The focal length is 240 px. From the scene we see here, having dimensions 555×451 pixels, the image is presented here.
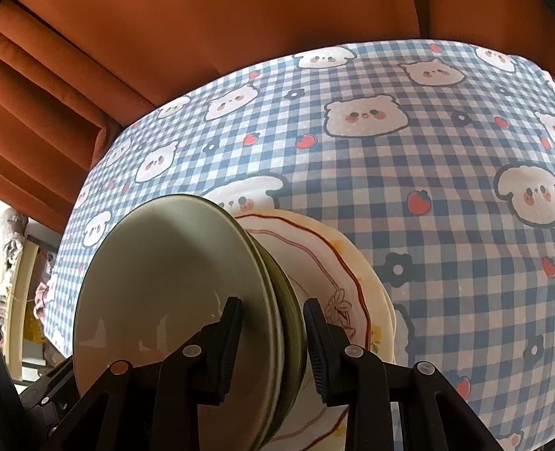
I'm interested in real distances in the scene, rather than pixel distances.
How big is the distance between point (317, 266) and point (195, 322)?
79mm

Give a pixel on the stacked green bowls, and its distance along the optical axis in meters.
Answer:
[164,288], 0.120 meters

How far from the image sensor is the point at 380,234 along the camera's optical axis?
0.614 feet

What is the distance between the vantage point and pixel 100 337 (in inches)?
3.98

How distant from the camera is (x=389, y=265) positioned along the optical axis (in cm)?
17.4

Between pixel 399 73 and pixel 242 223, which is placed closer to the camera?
pixel 242 223

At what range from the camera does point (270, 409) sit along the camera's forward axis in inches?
2.18

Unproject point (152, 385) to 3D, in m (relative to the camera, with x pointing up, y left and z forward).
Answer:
(-0.049, 0.039, 0.056)

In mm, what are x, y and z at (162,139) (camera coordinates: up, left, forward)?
(165, 213, 400)

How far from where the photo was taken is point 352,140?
9.48 inches

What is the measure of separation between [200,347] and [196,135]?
0.36 metres

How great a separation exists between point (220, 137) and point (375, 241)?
254 millimetres

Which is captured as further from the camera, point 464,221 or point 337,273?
point 464,221

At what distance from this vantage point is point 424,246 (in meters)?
0.17

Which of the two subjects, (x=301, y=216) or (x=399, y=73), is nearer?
(x=301, y=216)

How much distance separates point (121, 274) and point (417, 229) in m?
0.21

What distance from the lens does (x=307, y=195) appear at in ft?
0.75

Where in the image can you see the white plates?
[335, 273]

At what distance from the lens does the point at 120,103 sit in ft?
1.47
